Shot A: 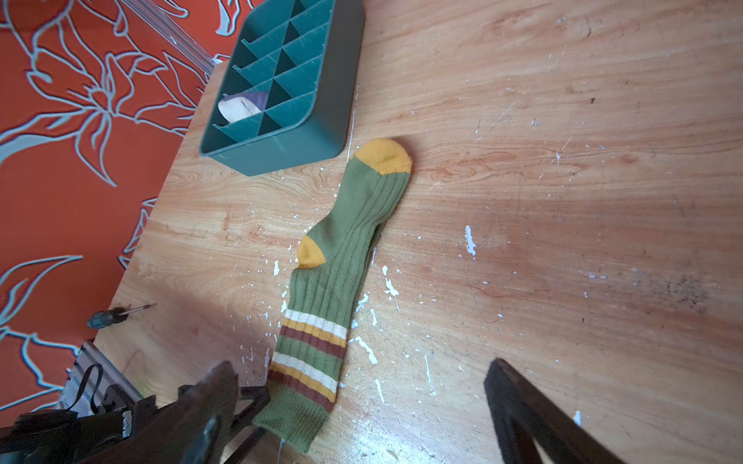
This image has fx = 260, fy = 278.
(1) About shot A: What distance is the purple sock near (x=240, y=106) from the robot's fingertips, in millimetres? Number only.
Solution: 426
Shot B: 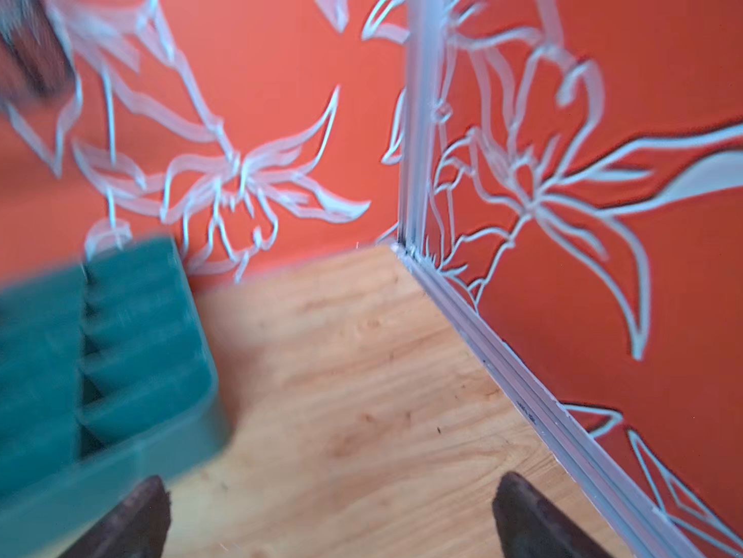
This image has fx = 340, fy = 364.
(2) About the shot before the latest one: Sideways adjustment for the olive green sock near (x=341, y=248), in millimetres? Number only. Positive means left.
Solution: 21
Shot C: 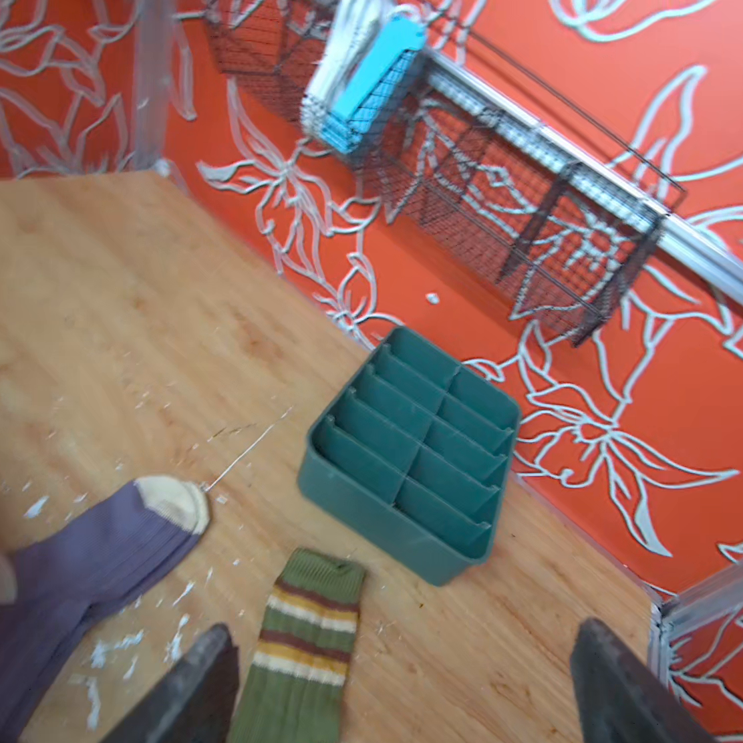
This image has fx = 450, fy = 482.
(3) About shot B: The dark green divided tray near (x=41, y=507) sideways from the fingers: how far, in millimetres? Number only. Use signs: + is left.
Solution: 208
